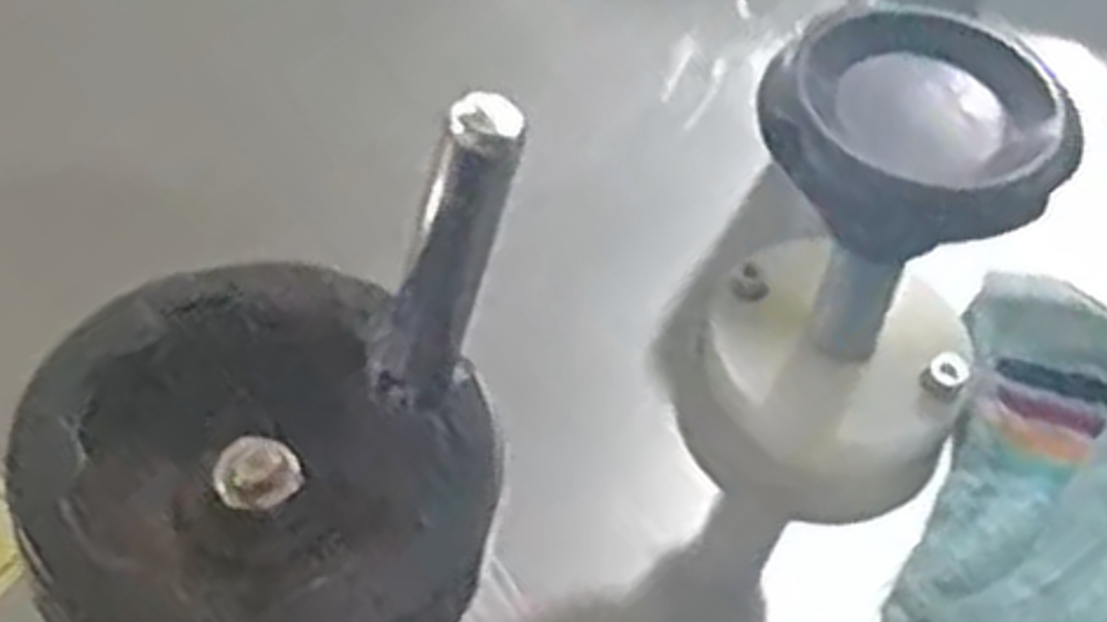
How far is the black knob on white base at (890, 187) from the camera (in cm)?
41.9
